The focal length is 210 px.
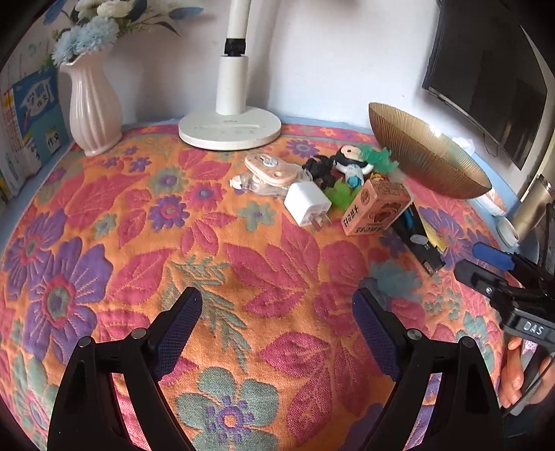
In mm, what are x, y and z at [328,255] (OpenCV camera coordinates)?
(43, 19, 165)

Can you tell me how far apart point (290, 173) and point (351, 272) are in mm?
101

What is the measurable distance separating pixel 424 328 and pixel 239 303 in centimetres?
14.7

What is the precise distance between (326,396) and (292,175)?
174 millimetres

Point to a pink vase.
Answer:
(94, 111)

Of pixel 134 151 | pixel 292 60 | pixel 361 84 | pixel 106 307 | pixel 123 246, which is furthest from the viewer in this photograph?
pixel 361 84

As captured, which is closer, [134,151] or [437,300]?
[437,300]

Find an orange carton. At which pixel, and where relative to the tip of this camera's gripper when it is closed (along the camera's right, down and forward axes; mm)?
[378, 208], offset (80, -53, 19)

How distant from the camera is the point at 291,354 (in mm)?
112

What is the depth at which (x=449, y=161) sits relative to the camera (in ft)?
1.093

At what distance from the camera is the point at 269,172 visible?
18.6 centimetres

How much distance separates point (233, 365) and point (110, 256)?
0.125 meters

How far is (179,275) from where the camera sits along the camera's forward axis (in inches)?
5.36

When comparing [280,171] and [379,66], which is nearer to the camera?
[280,171]

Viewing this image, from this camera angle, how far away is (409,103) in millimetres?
383

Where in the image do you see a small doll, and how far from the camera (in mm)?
[350, 161], 230 mm

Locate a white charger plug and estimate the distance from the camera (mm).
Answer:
(307,205), 166 mm

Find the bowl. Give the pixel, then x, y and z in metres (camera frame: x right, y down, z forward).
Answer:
[427, 156], at (0.190, -0.094, 0.204)

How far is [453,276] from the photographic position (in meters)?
0.165

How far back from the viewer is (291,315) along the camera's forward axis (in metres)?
0.129

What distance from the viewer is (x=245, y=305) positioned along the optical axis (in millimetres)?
130

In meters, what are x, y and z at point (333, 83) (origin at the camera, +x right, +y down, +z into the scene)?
(0.121, -0.306, 0.350)
